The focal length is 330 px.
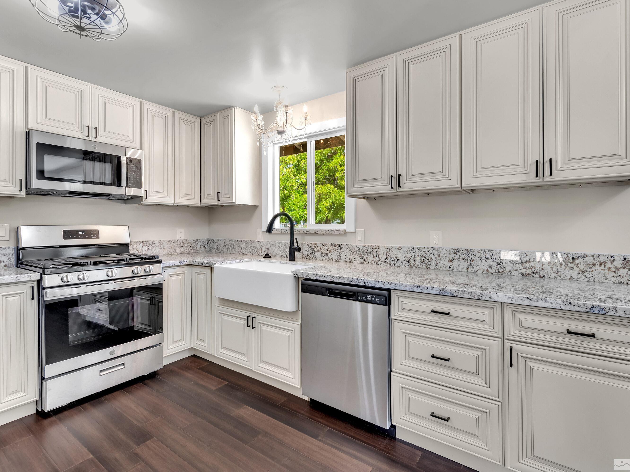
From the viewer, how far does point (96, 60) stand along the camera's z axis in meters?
2.22

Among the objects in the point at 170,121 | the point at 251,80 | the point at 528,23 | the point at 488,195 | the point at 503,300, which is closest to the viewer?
the point at 503,300

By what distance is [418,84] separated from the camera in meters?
2.12

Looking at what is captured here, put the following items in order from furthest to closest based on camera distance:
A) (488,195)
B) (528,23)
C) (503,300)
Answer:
(488,195) > (528,23) > (503,300)

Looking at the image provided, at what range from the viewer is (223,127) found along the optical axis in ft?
10.6

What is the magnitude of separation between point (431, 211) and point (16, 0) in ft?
8.76

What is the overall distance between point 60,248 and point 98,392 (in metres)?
1.16

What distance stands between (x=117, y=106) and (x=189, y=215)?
1.30 meters

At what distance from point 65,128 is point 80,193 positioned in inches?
19.6

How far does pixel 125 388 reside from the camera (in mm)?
2412

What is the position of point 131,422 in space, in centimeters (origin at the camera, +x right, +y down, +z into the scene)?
(-113, 115, 198)

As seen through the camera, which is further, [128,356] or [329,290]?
[128,356]

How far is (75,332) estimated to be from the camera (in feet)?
7.11

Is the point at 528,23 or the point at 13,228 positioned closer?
the point at 528,23

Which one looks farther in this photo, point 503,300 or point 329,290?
point 329,290

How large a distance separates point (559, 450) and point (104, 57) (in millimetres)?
3348

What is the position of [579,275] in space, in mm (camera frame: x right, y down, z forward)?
(1479, 221, 1877)

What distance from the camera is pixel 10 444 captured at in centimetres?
177

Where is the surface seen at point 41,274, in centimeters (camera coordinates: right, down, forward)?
(-175, 25, 204)

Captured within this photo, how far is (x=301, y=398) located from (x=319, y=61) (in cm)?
238

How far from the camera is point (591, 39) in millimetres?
1643

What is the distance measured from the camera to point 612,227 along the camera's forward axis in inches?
71.7

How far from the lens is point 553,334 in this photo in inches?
56.3
